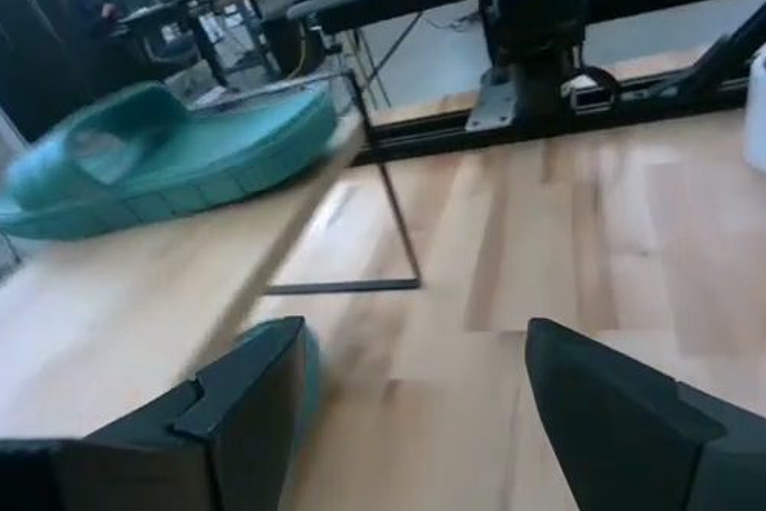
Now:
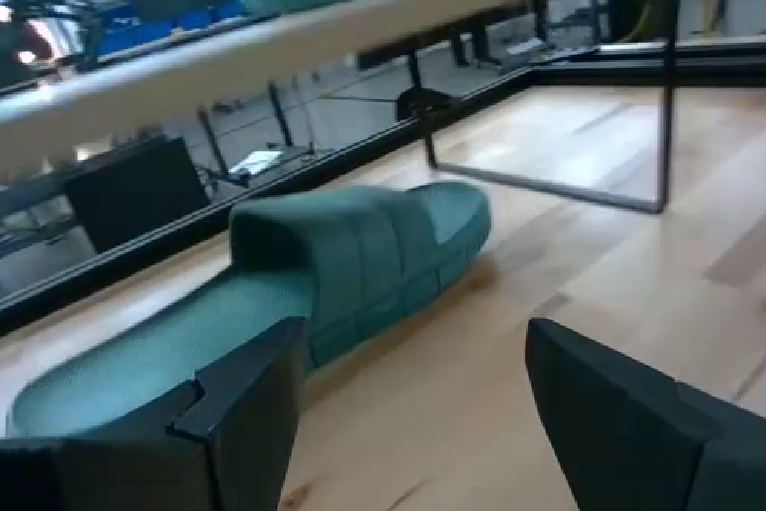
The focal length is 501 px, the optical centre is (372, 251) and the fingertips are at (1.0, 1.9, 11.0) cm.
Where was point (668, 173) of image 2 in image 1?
[410, 247]
